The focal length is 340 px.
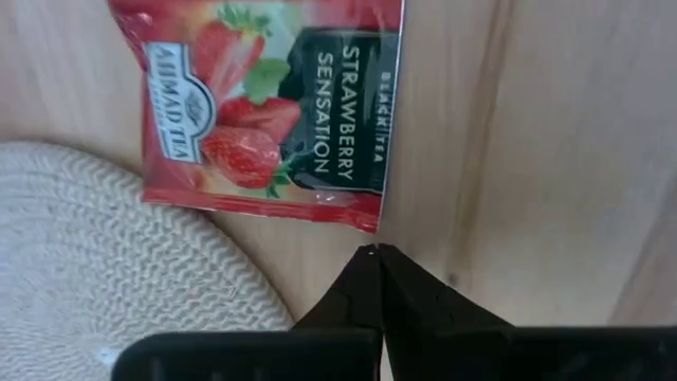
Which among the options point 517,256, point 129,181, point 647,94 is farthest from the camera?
point 129,181

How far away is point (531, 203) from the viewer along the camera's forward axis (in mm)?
99

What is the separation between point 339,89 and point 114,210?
0.103 metres

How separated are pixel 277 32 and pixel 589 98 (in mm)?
81

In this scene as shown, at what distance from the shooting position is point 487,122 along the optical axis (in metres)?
0.093

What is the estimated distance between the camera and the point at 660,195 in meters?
0.089

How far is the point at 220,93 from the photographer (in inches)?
3.98

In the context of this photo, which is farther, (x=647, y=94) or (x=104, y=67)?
(x=104, y=67)

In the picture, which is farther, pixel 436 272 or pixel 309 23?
pixel 436 272

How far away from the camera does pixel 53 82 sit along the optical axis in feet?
0.412

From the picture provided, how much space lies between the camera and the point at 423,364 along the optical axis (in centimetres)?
6.3

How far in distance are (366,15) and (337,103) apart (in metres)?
0.023

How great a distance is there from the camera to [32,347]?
19.3 cm

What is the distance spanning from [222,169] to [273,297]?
2.16 inches

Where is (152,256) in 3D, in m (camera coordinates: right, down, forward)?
(-0.077, 0.025, 0.138)

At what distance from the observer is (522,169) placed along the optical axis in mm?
96

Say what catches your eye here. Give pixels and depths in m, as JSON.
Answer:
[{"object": "pale disc", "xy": [96, 254], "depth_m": 0.147}]

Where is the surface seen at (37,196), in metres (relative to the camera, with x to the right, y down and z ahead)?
(-0.128, 0.001, 0.142)
